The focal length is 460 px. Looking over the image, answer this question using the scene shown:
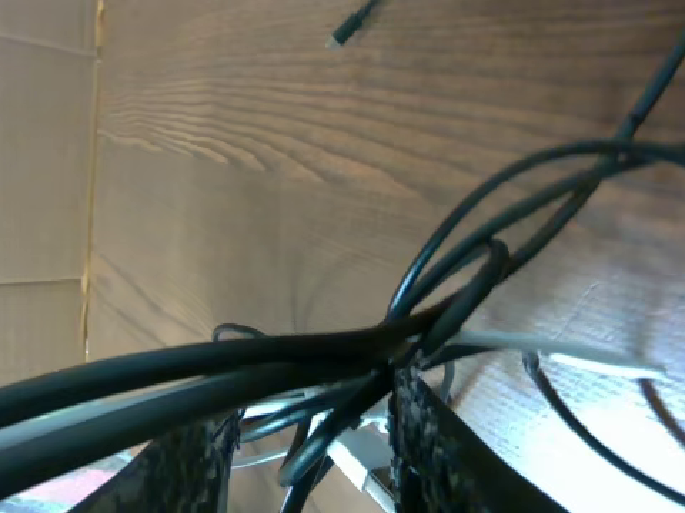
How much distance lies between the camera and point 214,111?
44.6 cm

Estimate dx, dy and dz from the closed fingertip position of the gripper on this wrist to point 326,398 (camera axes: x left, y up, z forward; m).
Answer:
(-0.005, 0.000, 0.018)

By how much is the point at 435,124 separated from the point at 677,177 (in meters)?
0.116

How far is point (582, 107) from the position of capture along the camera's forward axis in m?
0.212

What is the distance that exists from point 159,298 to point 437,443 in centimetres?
55.1

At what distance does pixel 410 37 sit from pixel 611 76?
0.116 meters

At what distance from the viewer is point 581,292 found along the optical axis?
0.215m

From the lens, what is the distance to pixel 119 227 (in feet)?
2.186

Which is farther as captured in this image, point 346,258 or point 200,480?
point 346,258

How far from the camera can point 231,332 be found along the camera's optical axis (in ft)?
1.425

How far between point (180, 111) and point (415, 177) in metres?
0.339

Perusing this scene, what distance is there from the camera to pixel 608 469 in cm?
20.9

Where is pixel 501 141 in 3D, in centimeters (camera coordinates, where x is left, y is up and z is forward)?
(-7.8, 5.7, 23.8)

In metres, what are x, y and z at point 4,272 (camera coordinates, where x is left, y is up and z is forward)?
(0.552, -0.027, 0.704)

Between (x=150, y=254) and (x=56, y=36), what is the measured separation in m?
0.402

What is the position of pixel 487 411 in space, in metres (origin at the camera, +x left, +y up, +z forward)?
(-0.075, -0.081, 0.249)

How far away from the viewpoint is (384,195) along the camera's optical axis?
0.294 m

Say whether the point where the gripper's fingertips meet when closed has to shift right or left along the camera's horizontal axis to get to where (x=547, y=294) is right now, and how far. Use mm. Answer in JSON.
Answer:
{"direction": "right", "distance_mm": 104}

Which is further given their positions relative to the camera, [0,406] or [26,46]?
[26,46]

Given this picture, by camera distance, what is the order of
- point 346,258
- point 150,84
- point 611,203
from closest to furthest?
point 611,203
point 346,258
point 150,84

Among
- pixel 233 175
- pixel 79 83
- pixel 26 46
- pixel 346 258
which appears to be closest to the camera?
pixel 346 258

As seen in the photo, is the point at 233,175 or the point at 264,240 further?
the point at 233,175

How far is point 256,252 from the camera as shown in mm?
401

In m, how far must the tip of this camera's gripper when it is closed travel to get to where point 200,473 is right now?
0.023

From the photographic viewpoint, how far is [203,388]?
0.247 ft

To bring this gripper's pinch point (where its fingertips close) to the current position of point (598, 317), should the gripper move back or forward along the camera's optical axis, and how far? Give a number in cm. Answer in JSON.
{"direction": "forward", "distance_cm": 11.6}

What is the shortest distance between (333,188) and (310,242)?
0.046 m
